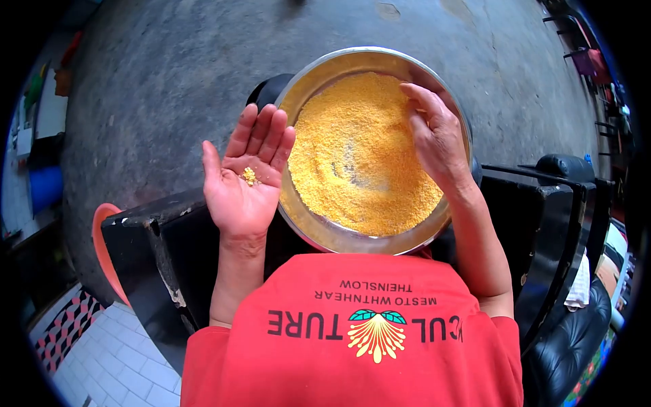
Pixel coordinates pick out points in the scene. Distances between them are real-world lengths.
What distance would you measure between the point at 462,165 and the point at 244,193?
23.1cm

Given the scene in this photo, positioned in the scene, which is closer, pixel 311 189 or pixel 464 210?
pixel 464 210

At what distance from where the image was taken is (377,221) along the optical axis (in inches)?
12.09

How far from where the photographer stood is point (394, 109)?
265mm

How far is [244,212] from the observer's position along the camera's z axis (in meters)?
0.207

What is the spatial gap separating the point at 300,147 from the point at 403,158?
0.144 meters

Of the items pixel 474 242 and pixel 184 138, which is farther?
pixel 184 138

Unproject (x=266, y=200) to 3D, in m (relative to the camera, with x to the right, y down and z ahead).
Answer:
(-0.063, -0.003, 0.220)

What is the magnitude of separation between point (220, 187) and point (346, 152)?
17.2 centimetres

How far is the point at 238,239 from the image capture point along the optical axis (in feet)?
0.706

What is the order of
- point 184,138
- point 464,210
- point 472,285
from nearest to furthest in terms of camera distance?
point 464,210, point 472,285, point 184,138

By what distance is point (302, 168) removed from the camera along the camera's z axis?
28.3 cm

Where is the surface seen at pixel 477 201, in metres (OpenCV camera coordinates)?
(0.167, -0.002, 0.186)

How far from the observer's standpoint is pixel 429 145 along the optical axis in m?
0.188

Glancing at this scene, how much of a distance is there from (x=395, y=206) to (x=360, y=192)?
59mm

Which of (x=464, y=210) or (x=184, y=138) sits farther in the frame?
(x=184, y=138)

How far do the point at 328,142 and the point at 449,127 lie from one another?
15.8 cm

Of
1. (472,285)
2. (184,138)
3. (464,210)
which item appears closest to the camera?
(464,210)

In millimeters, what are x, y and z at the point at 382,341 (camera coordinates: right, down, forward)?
(52, 126, 156)

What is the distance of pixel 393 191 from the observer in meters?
0.301

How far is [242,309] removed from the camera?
19.1 centimetres

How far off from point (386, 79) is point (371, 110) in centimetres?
5.6

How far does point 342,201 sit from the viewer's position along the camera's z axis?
298 millimetres
